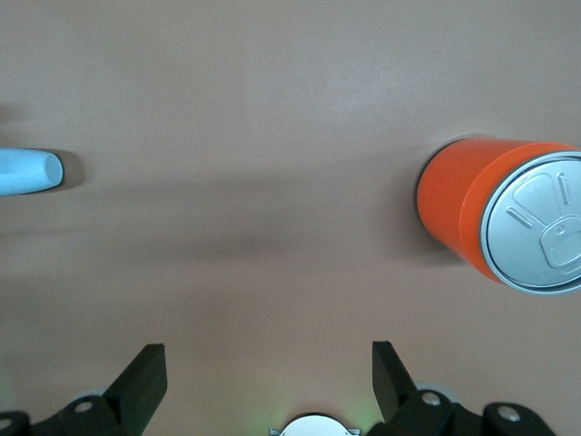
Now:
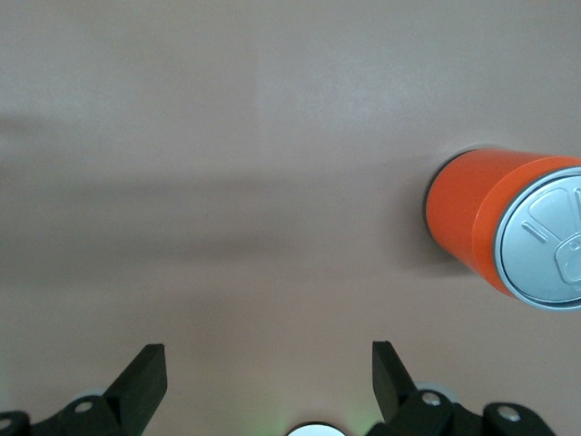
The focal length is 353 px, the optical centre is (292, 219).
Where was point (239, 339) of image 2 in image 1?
[235, 332]
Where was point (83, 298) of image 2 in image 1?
[81, 295]
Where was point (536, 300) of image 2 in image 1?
[523, 285]
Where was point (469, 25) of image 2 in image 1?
[455, 15]
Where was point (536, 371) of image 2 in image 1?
[530, 358]
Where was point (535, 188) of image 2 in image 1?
[518, 174]
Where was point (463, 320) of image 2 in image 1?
[457, 309]
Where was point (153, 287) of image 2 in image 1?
[150, 283]
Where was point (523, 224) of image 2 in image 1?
[508, 210]
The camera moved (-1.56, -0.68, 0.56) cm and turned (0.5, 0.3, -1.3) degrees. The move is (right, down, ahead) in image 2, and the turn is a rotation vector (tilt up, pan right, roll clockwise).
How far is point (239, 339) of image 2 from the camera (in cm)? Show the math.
Match in image 1: (235, 332)
Lens distortion: small
Without the rotation = (235, 332) rotated by (-0.5, -0.3, 1.3) degrees = (230, 334)
Parallax in x = 230 − 239 = -9 px, too small to triangulate
Estimated depth ≈ 64.8 cm
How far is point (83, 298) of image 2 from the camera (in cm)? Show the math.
Match in image 1: (81, 295)
Lens distortion: small
Without the rotation = (81, 295) rotated by (-0.5, -0.3, 1.3) degrees = (76, 294)
Parallax in x = 76 − 83 = -7 px, too small to triangulate
Estimated depth ≈ 63.5 cm
